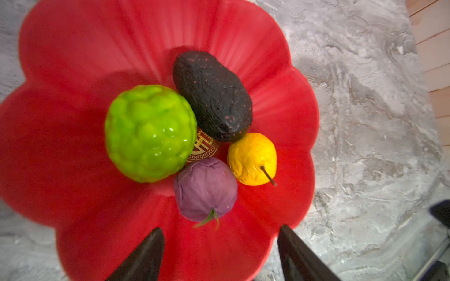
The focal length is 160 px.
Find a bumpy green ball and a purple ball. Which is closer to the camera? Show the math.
Bumpy green ball: at (149, 132), depth ≈ 9.5 cm
Purple ball: at (205, 188), depth ≈ 12.1 cm
Depths: 9.5 < 12.1
Closer: bumpy green ball
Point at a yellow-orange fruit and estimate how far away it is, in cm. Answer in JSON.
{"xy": [252, 158], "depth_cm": 13.8}
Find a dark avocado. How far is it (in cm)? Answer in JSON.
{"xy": [211, 95], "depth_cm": 12.6}
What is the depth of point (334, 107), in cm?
25.1
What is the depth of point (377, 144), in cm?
27.8
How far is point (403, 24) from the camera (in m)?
0.338
